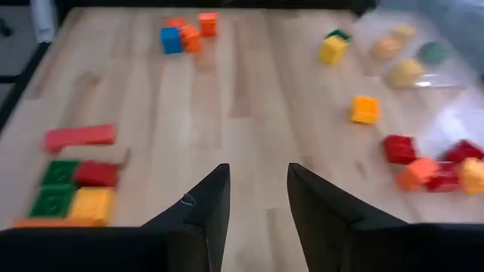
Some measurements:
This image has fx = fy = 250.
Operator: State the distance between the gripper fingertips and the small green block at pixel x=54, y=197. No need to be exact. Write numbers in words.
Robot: Twenty-four centimetres.
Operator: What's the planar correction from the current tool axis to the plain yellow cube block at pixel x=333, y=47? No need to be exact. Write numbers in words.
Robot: Right: fourteen centimetres / up: five centimetres.
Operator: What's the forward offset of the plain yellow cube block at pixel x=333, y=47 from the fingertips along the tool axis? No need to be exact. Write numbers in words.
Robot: Thirty-two centimetres.
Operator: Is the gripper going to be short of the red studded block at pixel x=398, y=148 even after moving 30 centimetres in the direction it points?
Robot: No.
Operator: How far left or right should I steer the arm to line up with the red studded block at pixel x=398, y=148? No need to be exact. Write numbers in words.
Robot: Right: nineteen centimetres.
